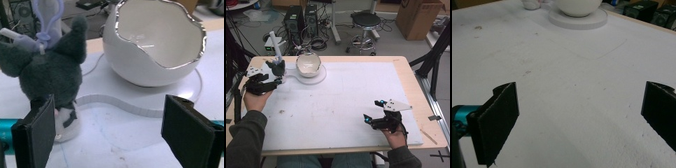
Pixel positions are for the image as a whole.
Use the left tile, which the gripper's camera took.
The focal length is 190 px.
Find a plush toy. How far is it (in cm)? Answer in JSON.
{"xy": [46, 72], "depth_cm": 16.8}
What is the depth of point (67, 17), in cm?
201.9
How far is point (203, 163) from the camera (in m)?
0.072
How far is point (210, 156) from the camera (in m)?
0.070
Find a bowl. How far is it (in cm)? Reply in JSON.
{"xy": [155, 42], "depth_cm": 30.1}
